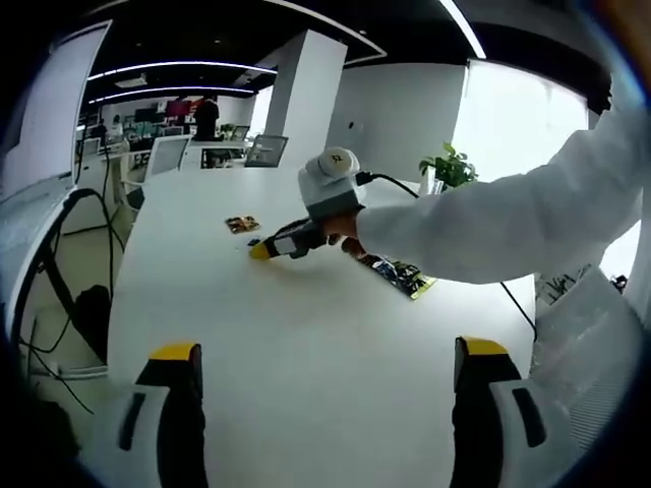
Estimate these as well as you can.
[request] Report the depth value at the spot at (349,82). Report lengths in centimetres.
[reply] 309.7 centimeters.
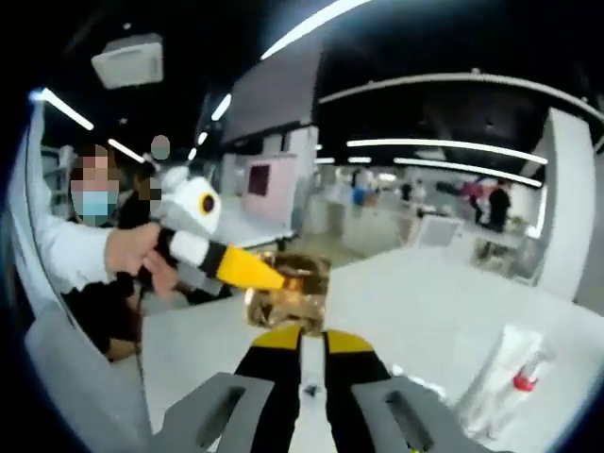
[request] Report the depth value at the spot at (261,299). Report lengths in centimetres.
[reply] 14.3 centimeters.
